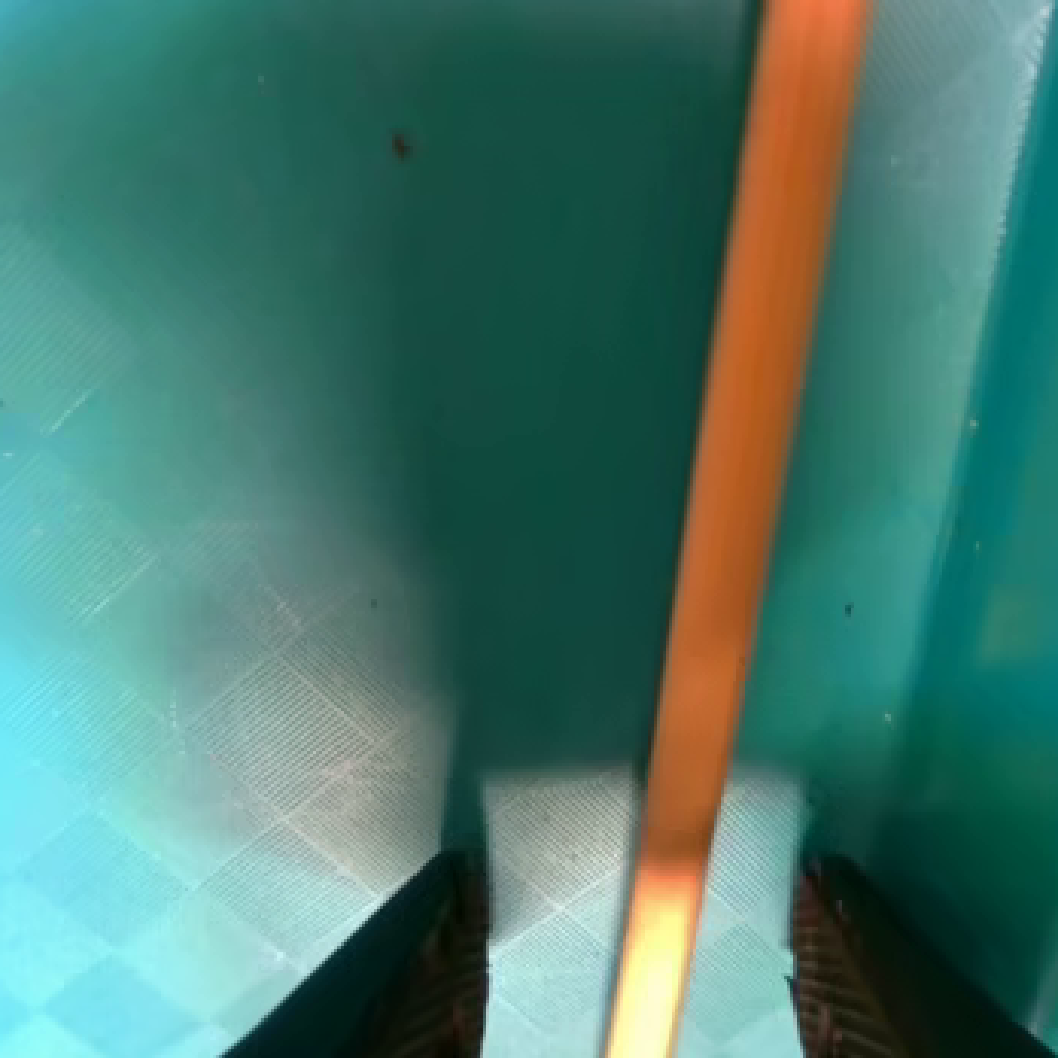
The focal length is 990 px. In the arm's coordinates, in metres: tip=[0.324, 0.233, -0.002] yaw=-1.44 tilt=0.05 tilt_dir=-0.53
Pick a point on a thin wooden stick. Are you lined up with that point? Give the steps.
Thin wooden stick: pixel (813, 177)
Spot straight below the gripper: (636, 905)
Gap right in the image ≈ 0.013 m
Gap up in the image ≈ 0.065 m
Image right, in the arm's axes = (cos(yaw), sin(yaw)) = (cos(-1.44), sin(-1.44)) = (0.130, -0.991)
Image up, in the arm's axes = (-sin(yaw), cos(yaw)) = (0.991, 0.130)
Move = gap right * image right + gap up * image up = 0.013 * (0.130, -0.991) + 0.065 * (0.991, 0.130) = (0.066, -0.004) m
Goal = tip + move = (0.324, 0.233) + (0.066, -0.004) = (0.390, 0.229) m
Length of the move = sqrt(0.066^2 + (-0.004)^2) = 0.066 m
Lined up (within 0.02 m)? 0.066 >= 0.02, so no
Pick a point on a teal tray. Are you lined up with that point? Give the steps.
Teal tray: pixel (199, 290)
Spot straight below the gripper: (636, 905)
Gap right in the image ≈ -0.034 m
Gap up in the image ≈ 0.057 m
Image right, in the arm's axes = (cos(yaw), sin(yaw)) = (cos(-1.44), sin(-1.44)) = (0.130, -0.991)
Image up, in the arm's axes = (-sin(yaw), cos(yaw)) = (0.991, 0.130)
Move = gap right * image right + gap up * image up = -0.034 * (0.130, -0.991) + 0.057 * (0.991, 0.130) = (0.052, 0.041) m
Goal = tip + move = (0.324, 0.233) + (0.052, 0.041) = (0.376, 0.274) m
Length of the move = sqrt(0.052^2 + 0.041^2) = 0.066 m
Lined up (within 0.02 m)? 0.066 >= 0.02, so no
